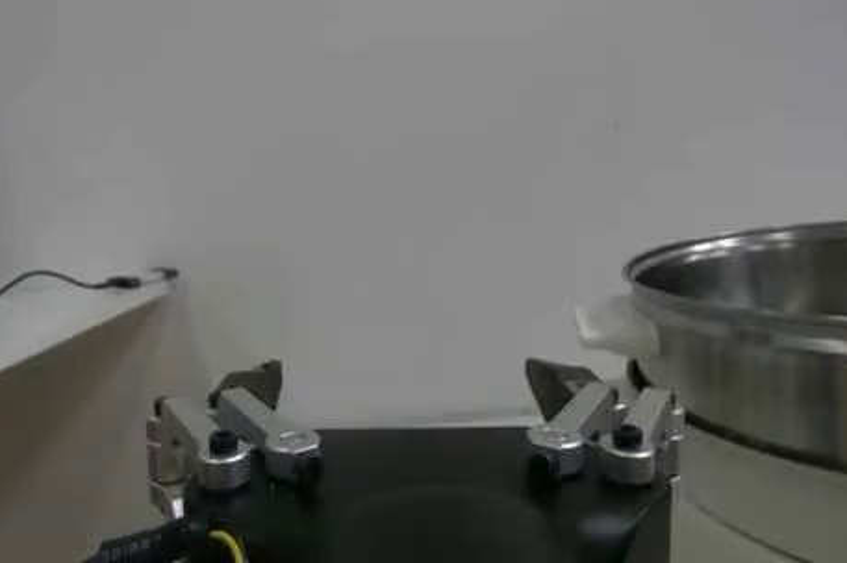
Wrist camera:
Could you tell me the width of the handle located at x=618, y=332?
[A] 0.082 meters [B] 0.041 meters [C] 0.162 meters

B

